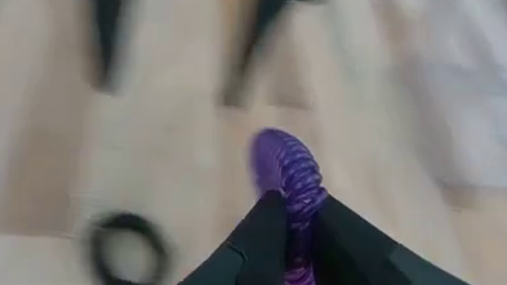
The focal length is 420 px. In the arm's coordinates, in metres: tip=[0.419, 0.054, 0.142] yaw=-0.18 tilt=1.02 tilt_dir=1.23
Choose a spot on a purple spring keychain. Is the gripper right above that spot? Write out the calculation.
Purple spring keychain: pixel (288, 186)
Going straight down, the gripper lands at: (297, 205)
Error right in the image ≈ -0.004 m
Error up in the image ≈ 0.001 m
Image right, in the arm's axes = (cos(yaw), sin(yaw)) = (cos(-0.18), sin(-0.18)) = (0.984, -0.179)
Image up, in the arm's axes = (-sin(yaw), cos(yaw)) = (0.179, 0.984)
Move = error right * image right + error up * image up = -0.004 * (0.984, -0.179) + 0.001 * (0.179, 0.984) = (-0.004, 0.002) m
Goal = tip + move = (0.419, 0.054) + (-0.004, 0.002) = (0.415, 0.056) m
Distance to move = sqrt((-0.004)^2 + 0.002^2) = 0.004 m
Lined up (within 0.02 m)? 0.004 < 0.02, so yes
